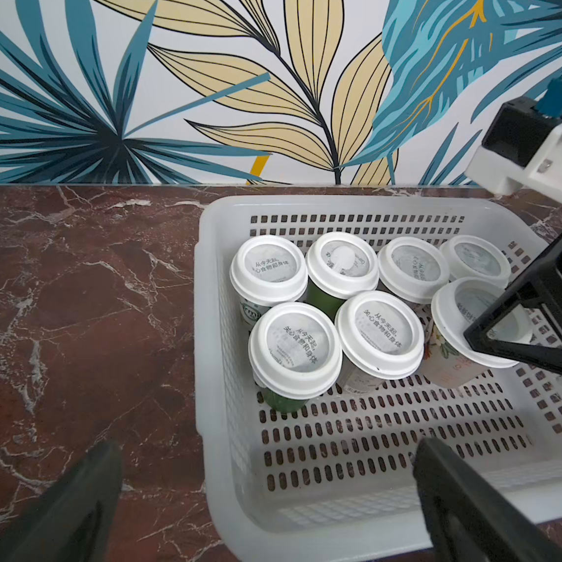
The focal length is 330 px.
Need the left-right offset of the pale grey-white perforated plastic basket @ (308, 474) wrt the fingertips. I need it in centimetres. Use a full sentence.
The lateral shift required before the jaws line up with the pale grey-white perforated plastic basket @ (308, 474) is 3cm to the right.
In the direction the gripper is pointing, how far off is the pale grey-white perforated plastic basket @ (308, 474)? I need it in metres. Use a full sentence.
To be level with the pale grey-white perforated plastic basket @ (308, 474), the gripper must still advance 0.11m.
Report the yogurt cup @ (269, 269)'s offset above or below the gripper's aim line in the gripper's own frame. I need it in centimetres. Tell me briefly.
The gripper should go 5cm down.
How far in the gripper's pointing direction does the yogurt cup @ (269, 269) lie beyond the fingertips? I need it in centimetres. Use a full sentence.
The forward offset of the yogurt cup @ (269, 269) from the gripper's fingertips along the tool axis is 21cm.
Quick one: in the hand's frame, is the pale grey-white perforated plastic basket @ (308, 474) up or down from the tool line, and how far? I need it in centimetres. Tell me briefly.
It's 17cm down.
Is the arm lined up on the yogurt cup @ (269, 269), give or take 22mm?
no
